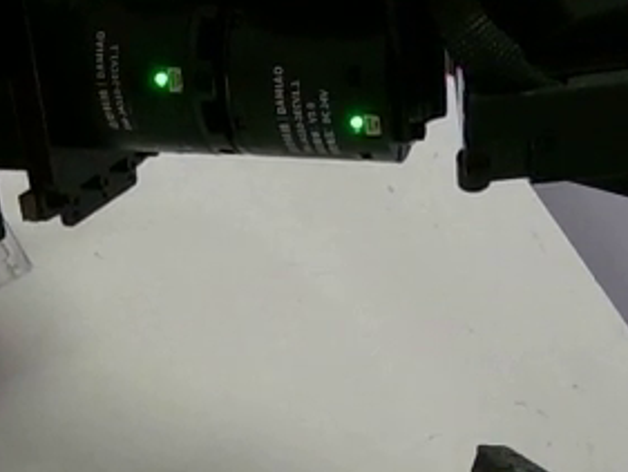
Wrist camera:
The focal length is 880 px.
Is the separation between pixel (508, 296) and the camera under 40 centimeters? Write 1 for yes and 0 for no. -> 0
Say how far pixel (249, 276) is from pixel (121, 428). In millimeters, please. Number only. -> 156
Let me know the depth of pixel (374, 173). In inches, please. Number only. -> 28
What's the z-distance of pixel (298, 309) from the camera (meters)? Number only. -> 0.57
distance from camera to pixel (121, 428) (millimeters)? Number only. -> 437
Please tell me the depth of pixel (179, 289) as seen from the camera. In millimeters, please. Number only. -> 520
